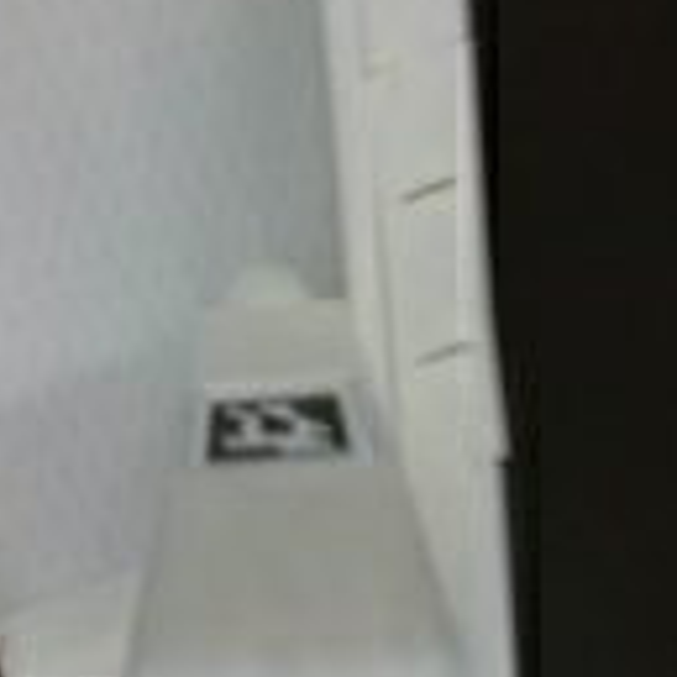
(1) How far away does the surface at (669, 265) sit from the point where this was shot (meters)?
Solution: 0.208 meters
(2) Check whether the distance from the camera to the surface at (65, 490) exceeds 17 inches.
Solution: no
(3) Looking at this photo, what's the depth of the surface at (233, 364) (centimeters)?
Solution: 15.2 centimeters
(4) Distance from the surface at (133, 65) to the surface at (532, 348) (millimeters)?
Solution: 104 millimeters
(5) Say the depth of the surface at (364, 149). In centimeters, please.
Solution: 17.0 centimeters
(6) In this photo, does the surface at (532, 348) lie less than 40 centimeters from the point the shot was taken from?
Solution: yes
